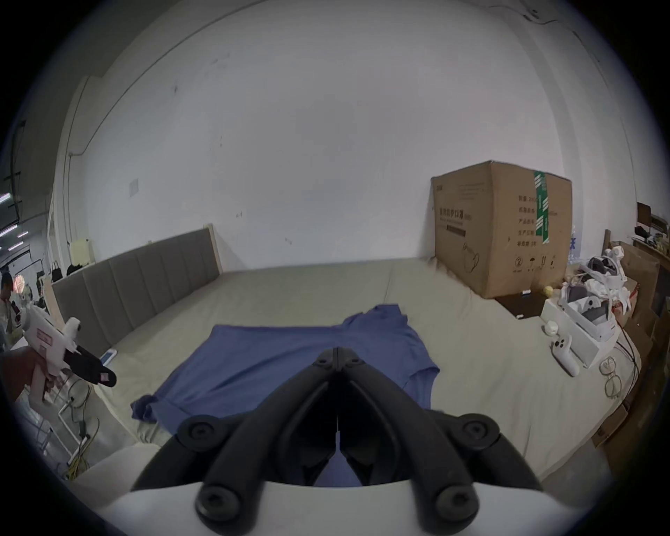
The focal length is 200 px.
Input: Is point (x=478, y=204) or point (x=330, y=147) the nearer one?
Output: point (x=478, y=204)
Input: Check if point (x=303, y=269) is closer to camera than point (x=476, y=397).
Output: no
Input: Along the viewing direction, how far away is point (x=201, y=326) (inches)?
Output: 24.6
